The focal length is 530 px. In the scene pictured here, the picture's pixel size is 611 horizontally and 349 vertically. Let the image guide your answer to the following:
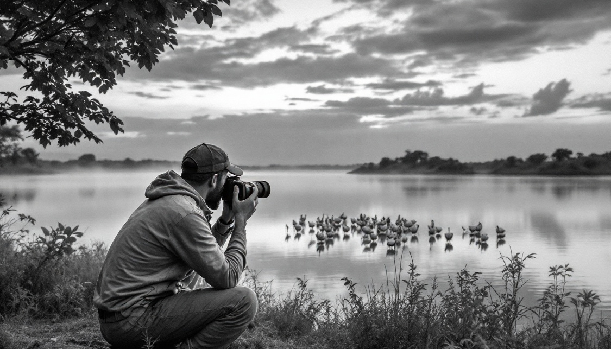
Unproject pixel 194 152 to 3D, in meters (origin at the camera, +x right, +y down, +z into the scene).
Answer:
(-0.70, -0.14, 3.36)

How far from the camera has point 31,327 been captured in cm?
465

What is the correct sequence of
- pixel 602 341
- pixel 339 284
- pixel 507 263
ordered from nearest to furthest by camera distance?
pixel 602 341 → pixel 339 284 → pixel 507 263

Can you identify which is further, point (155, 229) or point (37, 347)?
point (37, 347)

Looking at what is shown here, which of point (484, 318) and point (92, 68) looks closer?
point (484, 318)

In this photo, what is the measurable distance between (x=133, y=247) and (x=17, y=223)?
14175mm

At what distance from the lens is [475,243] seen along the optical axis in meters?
13.9

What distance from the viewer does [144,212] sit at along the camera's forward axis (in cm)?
312

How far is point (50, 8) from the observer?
5.06 meters

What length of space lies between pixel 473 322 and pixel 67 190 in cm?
3867

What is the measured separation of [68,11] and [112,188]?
39.9 m

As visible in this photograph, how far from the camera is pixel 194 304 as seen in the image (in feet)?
10.6

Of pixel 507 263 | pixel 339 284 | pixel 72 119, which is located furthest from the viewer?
pixel 507 263

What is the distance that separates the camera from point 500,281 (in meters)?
8.22

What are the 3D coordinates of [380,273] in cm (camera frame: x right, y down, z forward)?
(134, 175, 949)

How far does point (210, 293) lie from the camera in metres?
3.30

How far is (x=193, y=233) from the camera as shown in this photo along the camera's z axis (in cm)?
304

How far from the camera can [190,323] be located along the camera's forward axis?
3260mm

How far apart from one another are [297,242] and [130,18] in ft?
33.1

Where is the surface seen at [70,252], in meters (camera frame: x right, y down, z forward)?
(-2.35, 0.78, 5.32)

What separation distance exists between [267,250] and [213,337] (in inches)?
355

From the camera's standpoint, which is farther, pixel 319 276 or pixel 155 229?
pixel 319 276

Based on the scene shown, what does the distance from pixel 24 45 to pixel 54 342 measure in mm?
2776
